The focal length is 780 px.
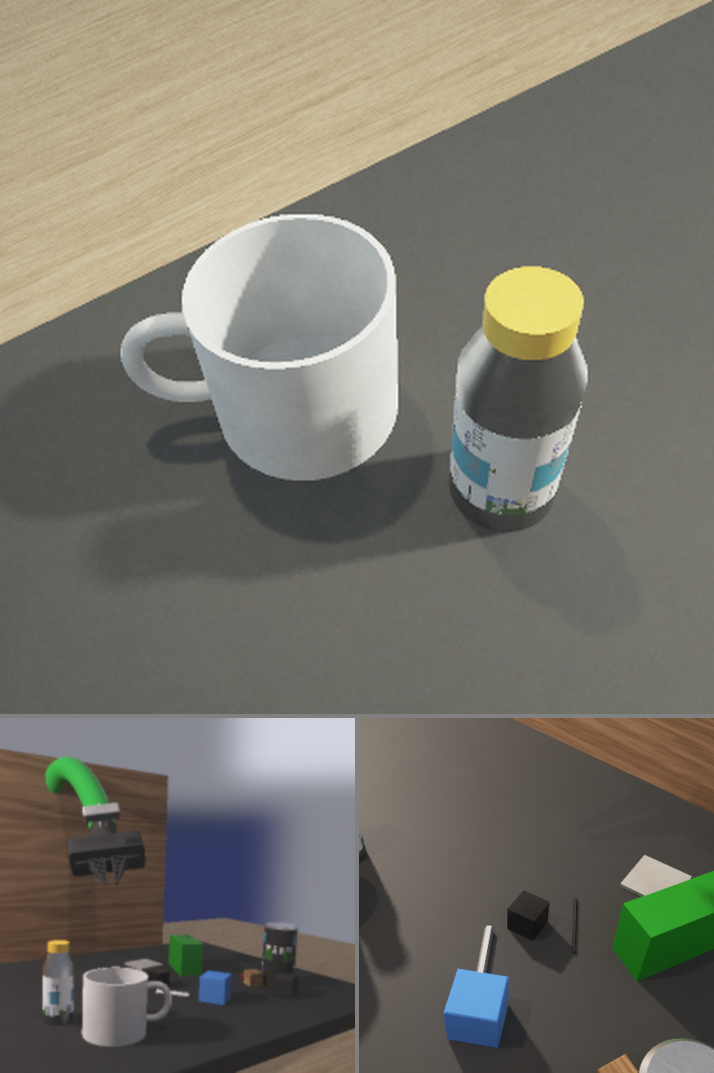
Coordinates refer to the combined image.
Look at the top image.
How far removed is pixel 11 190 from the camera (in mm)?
1796

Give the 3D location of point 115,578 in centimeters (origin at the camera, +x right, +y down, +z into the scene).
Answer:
(-10.8, 10.0, 33.6)

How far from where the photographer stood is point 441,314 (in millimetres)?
426

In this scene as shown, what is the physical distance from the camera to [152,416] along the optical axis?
39.2cm

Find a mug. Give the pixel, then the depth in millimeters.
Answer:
(287, 317), 404 millimeters

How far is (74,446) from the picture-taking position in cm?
38.2

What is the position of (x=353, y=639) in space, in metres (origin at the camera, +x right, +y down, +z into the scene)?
(-0.002, 0.114, 0.317)

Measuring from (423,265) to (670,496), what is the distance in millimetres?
175

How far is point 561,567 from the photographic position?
33.5 cm

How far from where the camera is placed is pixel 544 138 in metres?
0.52

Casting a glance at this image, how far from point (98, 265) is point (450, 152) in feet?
4.11

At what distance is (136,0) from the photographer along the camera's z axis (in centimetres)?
235.7

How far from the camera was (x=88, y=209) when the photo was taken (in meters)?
1.73

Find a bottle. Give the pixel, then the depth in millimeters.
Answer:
(517,401), 278 millimeters
